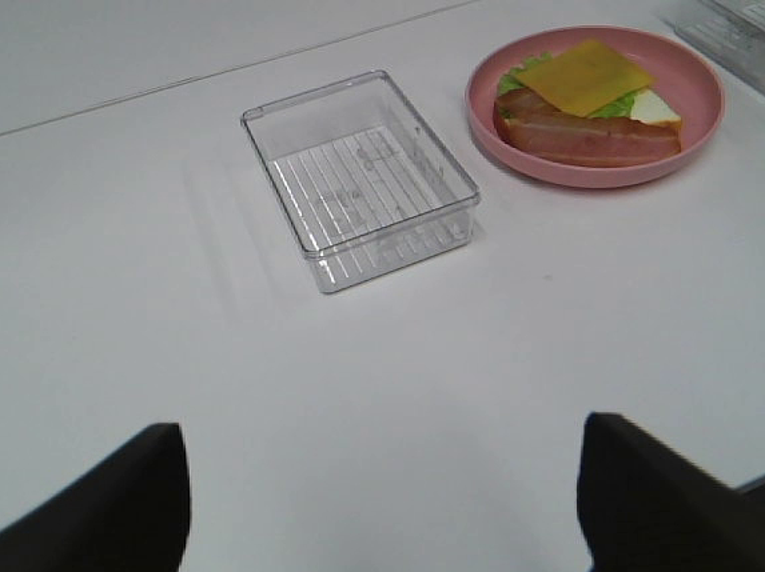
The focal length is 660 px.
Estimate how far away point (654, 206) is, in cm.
50.5
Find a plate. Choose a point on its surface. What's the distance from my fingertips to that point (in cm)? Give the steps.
Where the fingertips would meet: pixel (379, 463), depth ≈ 12.1 cm
Plate: pixel (689, 86), depth ≈ 57.1 cm
Ahead = object depth - fingertip depth = 57.1 - 12.1 = 45.0 cm
Right of the fingertips ≈ 26.6 cm
Down from the fingertips ≈ -20.8 cm
Straight-line distance = sqrt(ahead^2 + right^2 + down^2) = sqrt(45.0^2 + 26.6^2 + (-20.8)^2) = 56.3 cm
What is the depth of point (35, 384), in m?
0.448
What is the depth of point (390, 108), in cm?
57.9
